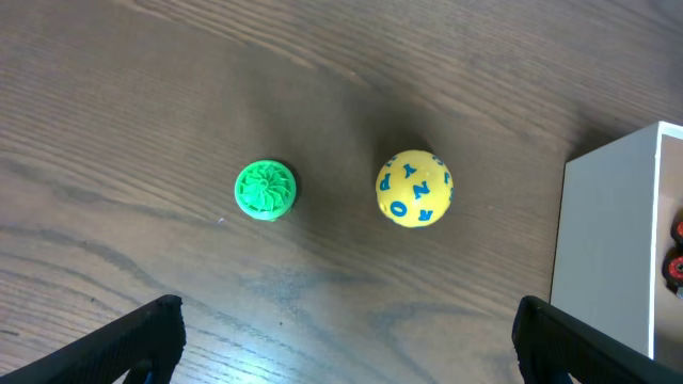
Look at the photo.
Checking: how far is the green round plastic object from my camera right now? 29.1 centimetres
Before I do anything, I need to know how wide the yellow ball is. 6.1 centimetres
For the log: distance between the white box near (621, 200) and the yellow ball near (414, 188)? 15.4 centimetres
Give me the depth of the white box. 25.7 centimetres
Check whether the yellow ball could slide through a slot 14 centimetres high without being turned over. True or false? true
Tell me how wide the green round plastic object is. 5.1 centimetres
